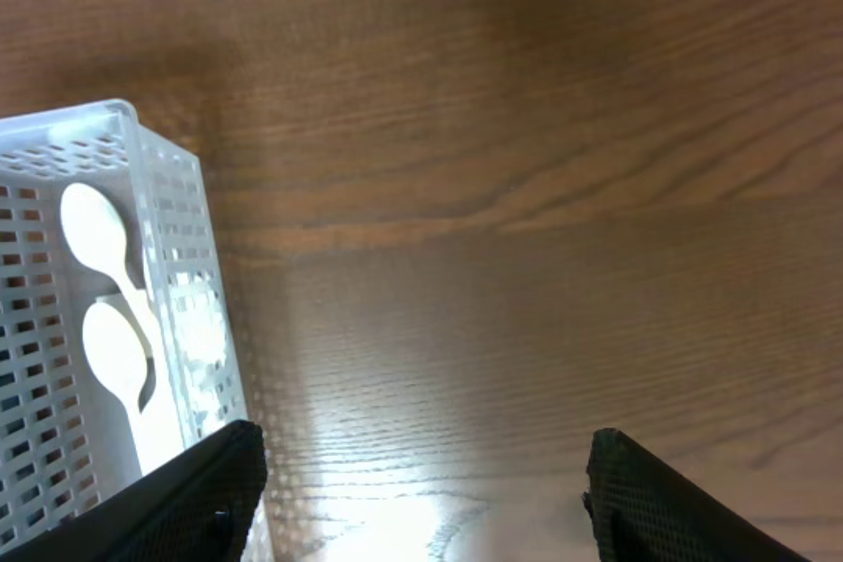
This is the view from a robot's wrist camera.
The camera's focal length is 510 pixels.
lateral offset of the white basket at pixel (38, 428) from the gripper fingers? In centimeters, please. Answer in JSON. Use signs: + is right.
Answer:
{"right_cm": -22.9}
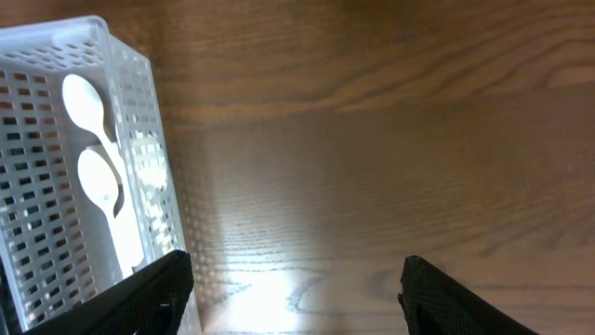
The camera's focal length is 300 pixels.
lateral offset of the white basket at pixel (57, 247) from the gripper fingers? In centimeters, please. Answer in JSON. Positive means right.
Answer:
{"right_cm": -23.3}
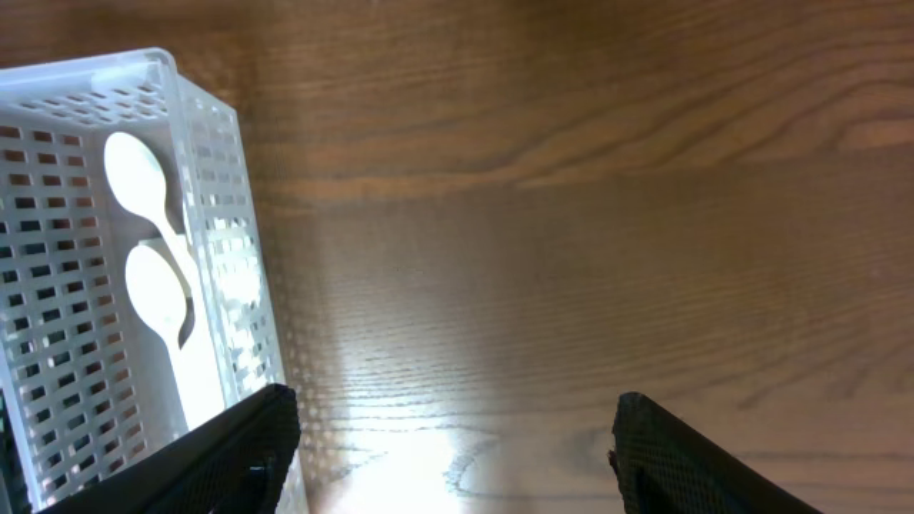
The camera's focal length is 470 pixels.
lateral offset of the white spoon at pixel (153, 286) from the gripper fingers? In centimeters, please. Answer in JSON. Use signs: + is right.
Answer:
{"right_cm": -20.5}
